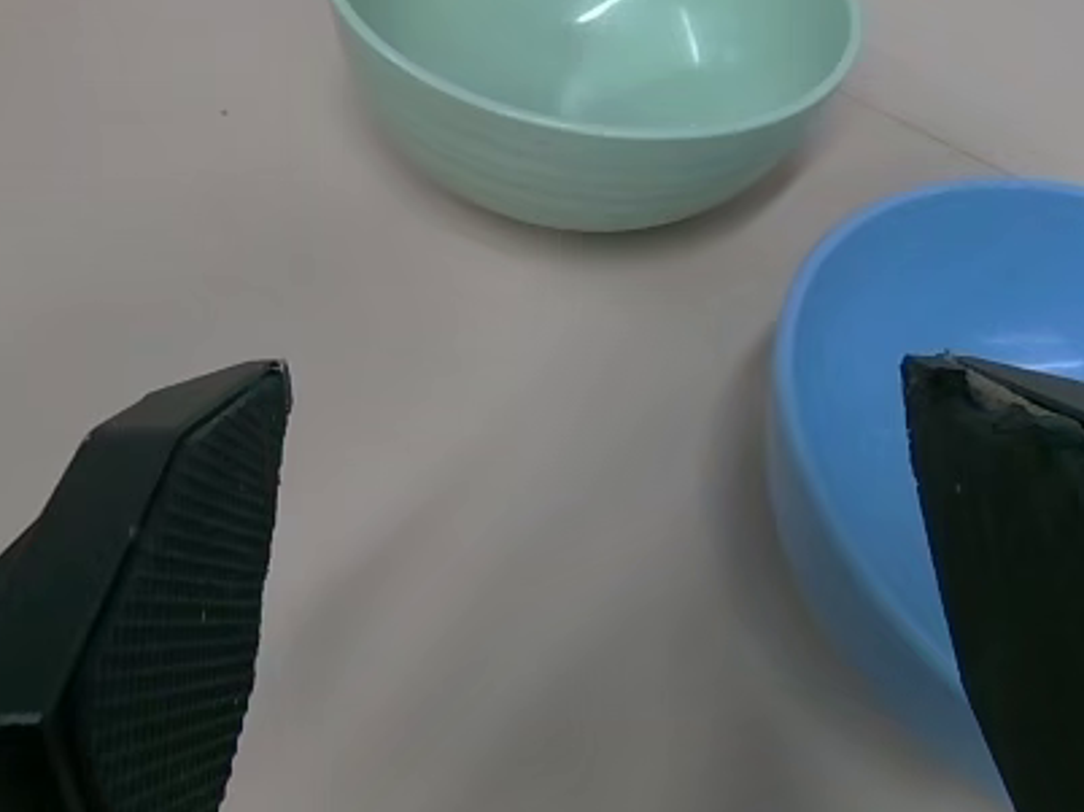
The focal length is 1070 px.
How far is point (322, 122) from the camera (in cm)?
30.1
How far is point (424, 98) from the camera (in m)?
0.22
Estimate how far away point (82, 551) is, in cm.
6.6
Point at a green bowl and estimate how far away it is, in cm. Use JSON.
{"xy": [591, 36], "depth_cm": 30.5}
